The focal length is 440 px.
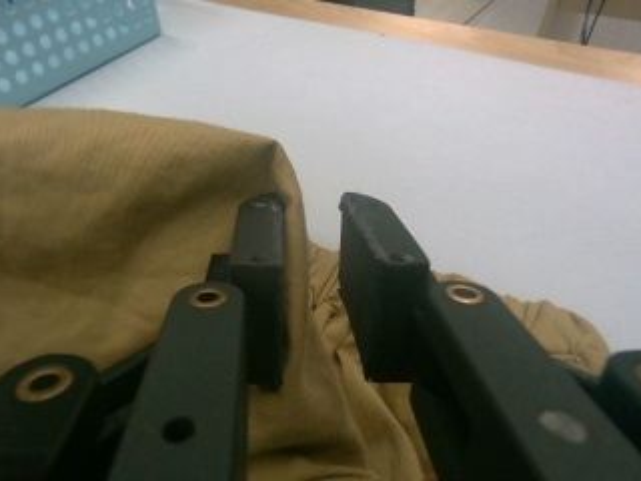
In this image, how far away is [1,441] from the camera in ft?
0.153

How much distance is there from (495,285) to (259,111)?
0.201m

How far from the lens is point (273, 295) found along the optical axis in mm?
79

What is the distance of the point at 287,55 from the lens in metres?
0.377

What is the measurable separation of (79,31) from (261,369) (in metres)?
0.378

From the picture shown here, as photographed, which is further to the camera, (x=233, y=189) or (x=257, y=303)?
(x=233, y=189)

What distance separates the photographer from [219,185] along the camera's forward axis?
11.9 cm

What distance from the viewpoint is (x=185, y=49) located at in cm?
39.4

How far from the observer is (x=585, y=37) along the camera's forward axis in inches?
51.20

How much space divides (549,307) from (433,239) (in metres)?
0.060

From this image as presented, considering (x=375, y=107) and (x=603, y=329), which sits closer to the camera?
(x=603, y=329)

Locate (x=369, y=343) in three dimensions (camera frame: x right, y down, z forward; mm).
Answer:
(9, 19, 83)

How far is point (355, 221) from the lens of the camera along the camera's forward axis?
98 millimetres

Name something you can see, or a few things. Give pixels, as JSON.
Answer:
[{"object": "cloth", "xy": [37, 219]}]

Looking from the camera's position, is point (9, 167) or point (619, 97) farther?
point (619, 97)

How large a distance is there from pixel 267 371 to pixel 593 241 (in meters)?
0.200

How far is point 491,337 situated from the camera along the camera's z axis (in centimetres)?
6.6

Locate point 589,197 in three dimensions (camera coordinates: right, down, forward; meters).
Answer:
(0.141, -0.023, 0.243)
